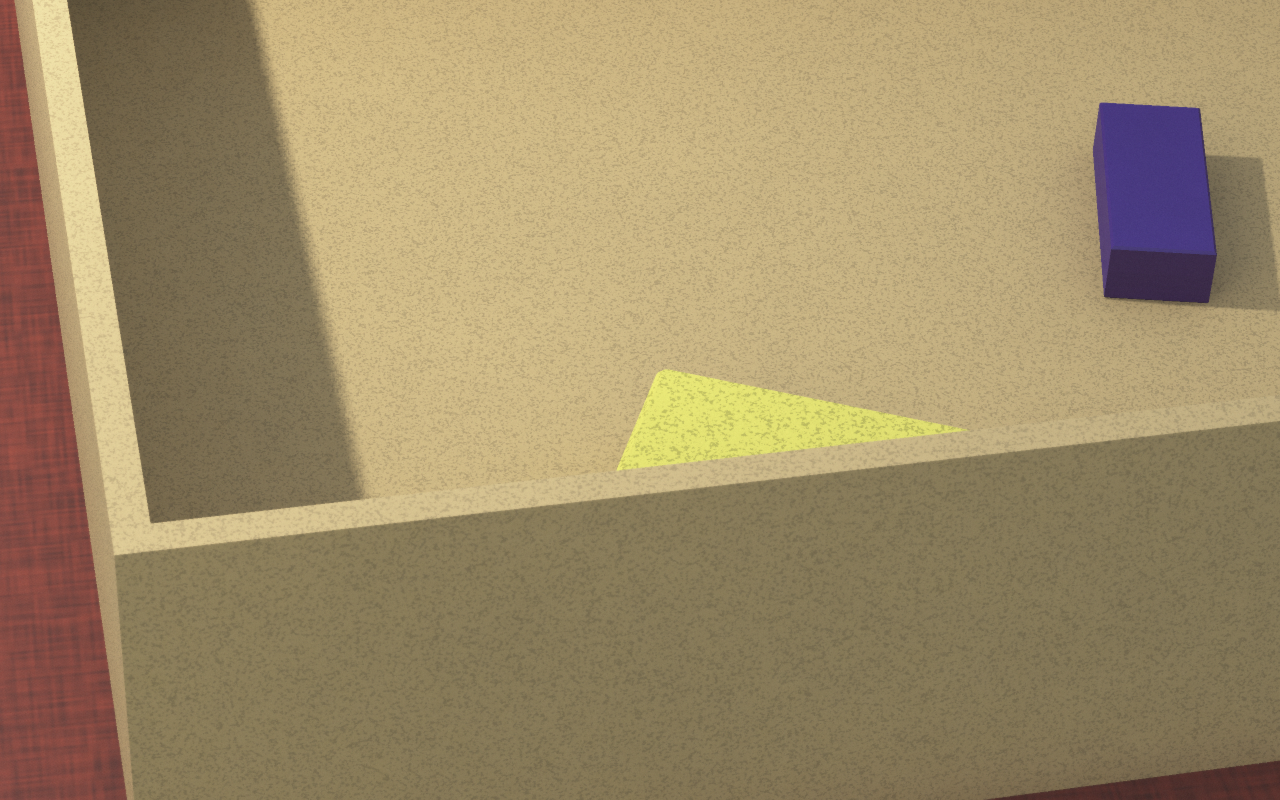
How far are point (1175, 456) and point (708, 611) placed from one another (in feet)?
0.384

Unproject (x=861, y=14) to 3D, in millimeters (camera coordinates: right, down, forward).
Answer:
(72, -126, 1200)

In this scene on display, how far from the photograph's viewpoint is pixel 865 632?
89.1 centimetres

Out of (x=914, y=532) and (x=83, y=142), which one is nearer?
(x=914, y=532)

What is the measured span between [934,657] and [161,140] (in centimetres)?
35.2

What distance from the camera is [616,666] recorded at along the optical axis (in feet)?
2.891

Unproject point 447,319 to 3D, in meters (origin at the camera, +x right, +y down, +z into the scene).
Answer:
(-0.056, -0.024, 1.075)

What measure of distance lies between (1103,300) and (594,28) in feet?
0.664

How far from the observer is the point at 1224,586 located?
0.907m

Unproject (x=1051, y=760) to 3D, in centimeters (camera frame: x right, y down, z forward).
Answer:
(10.5, 9.2, 93.6)

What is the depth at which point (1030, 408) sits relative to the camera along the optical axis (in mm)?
1054

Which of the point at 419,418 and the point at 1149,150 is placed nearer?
the point at 419,418

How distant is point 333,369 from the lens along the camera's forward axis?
1056 mm

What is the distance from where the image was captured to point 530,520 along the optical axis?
84.4 cm

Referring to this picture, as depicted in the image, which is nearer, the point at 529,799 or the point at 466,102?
the point at 529,799

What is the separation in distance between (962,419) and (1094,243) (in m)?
0.095

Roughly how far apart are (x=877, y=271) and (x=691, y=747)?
23.7 cm

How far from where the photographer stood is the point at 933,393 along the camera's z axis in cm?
105.7

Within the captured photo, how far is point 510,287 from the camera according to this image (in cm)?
108.7

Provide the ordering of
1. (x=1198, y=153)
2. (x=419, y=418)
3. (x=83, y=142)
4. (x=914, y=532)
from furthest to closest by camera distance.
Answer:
(x=1198, y=153), (x=419, y=418), (x=83, y=142), (x=914, y=532)

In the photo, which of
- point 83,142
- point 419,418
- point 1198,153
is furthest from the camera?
point 1198,153

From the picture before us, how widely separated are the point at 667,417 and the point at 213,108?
231 millimetres

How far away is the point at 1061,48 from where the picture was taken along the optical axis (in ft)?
3.903
